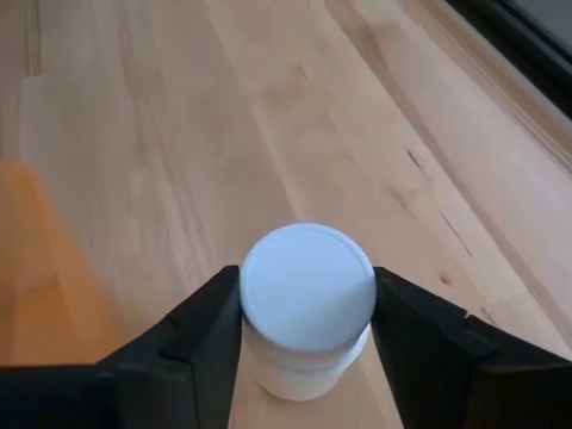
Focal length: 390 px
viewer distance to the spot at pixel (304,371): 9.8 cm.
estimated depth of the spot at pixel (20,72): 25.1 cm.
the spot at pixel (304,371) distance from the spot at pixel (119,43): 26.5 cm.
